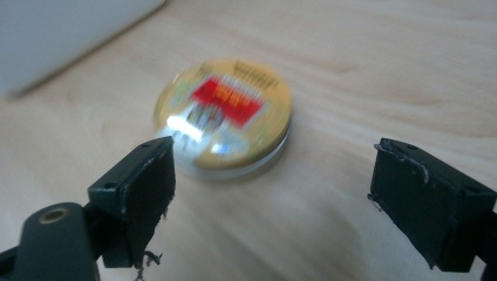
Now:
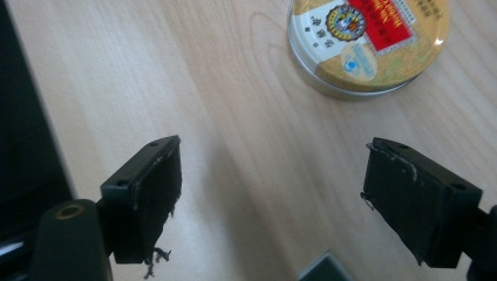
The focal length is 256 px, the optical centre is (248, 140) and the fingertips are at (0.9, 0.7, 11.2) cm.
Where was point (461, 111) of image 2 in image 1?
[349, 141]
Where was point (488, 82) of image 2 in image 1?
[352, 112]
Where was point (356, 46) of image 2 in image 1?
[221, 132]
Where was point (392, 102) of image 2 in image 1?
[288, 161]
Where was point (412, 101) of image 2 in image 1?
[304, 151]
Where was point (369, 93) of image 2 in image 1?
[257, 162]
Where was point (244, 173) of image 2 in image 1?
out of view
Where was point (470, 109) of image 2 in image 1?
[355, 136]
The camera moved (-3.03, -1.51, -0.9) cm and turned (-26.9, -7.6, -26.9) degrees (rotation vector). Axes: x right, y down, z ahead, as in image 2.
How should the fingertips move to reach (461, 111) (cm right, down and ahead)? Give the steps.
Same point in image 1: (349, 141)
Lens distortion: small
Without the rotation = (349, 141) rotated by (26.9, 7.6, 26.9) degrees = (416, 77)
Disparity in x = 416 − 461 = -45 px
Pixels from centre = 416 − 248 = 168 px
Depth = (focal length × move right − pixels from centre × move ahead) / disparity = (256 × (-3.03) − 168 × (-0.9)) / (-45) = (-775.68 − (-151.2)) / (-45) = -624.48 / (-45) = 13.9 cm
Right of the camera = (x − centre x) × depth / focal length = (461 − 248) × 13.9 / 256 = 11.6 cm
Down from the camera = (y − centre y) × depth / focal length = (111 − 140) × 13.9 / 256 = -1.6 cm
Offset = (right, down, depth) − fingertips = (11.6, -1.6, 13.9) − (0.9, 0.7, 11.2) = (10.7, -2.3, 2.7) cm
Between the fingers? no
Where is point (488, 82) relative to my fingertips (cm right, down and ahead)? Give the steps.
Same point in image 1: (352, 112)
Lens distortion: small
Without the rotation = (352, 112) rotated by (26.9, 7.6, 26.9) degrees = (444, 47)
Disparity in x = 444 − 488 = -44 px
Pixels from centre = 444 − 248 = 196 px
Depth = (focal length × move right − pixels from centre × move ahead) / disparity = (256 × (-3.03) − 196 × (-0.9)) / (-44) = (-775.68 − (-176.4)) / (-44) = -599.28 / (-44) = 13.6 cm
Right of the camera ≈ 12.9 cm
Down from the camera ≈ -3.1 cm
Offset = (right, down, depth) − fingertips = (12.9, -3.1, 13.6) − (0.9, 0.7, 11.2) = (12.0, -3.8, 2.4) cm
Between the fingers? no
